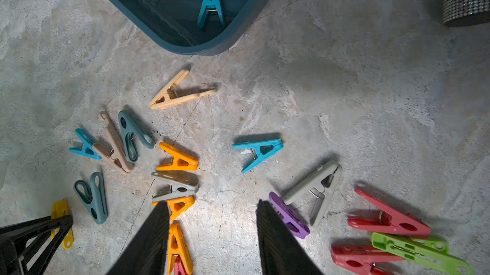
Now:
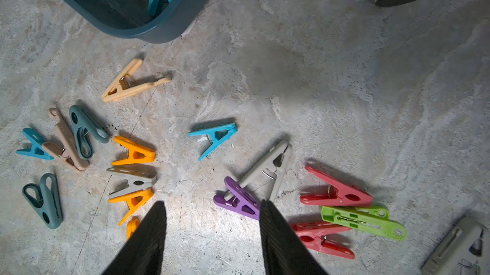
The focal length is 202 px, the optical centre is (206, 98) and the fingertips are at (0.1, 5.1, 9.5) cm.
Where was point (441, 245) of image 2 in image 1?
out of view
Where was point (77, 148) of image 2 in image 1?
[125, 151]
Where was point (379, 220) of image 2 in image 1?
[439, 254]
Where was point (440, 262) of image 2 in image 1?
out of view
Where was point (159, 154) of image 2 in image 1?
[201, 163]
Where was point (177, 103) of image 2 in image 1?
[221, 114]
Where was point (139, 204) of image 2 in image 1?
[181, 209]
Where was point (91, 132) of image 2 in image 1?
[138, 137]
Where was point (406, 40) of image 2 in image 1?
[477, 63]
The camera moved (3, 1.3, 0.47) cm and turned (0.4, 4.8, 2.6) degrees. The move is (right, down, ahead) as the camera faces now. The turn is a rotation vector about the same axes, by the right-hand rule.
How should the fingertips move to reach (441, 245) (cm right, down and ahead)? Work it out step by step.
Same point in image 1: out of view, so can't triangulate
Depth by eye: about 16.9 cm
Right of the camera: about 19.8 cm
Down from the camera: about 11.6 cm
From the fingertips = (right, down, depth) - fingertips = (19.8, 11.6, 16.9) - (0.1, 5.1, 9.5) = (19.7, 6.5, 7.4) cm
Between the fingers? no
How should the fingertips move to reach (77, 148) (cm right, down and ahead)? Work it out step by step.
Same point in image 1: (125, 151)
Lens distortion: small
With the camera's turn undone = (125, 151) rotated by (-0.4, -4.8, -2.6) degrees = (107, 159)
Shift in x = 107 - 77 = 30 px
Pixels from centre = 107 - 206 = -99 px
Depth = (focal length * move right - pixels from centre * move ahead) / shift = (202 * 3 - (-99) * 0.47) / 30 = (606 - (-46.53)) / 30 = 652.53 / 30 = 21.8 cm
Right of the camera: about -14.0 cm
Down from the camera: about 5.0 cm
From the fingertips = (right, down, depth) - fingertips = (-14.0, 5.0, 21.8) - (0.1, 5.1, 9.5) = (-14.1, -0.1, 12.3) cm
Between the fingers? no
